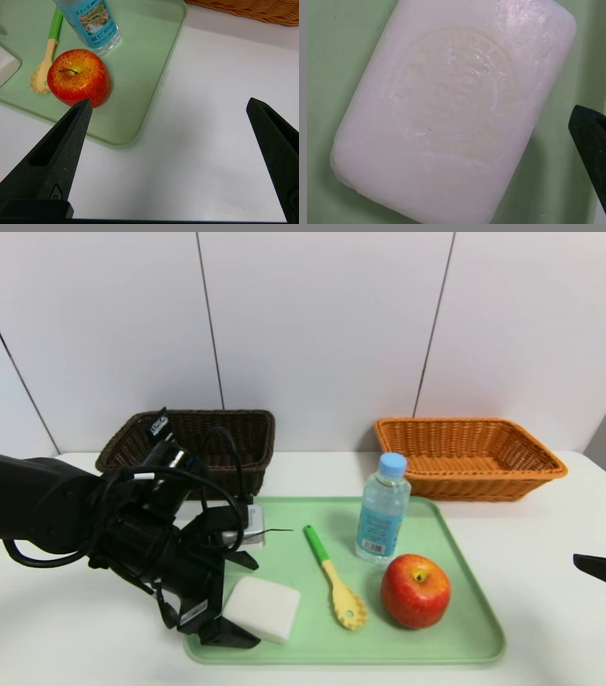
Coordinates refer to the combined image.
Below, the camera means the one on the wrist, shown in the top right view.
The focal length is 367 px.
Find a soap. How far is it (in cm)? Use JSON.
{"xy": [451, 95], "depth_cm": 11.8}
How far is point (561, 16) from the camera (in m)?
0.119
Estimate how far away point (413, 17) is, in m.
0.119
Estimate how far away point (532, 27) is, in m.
0.118
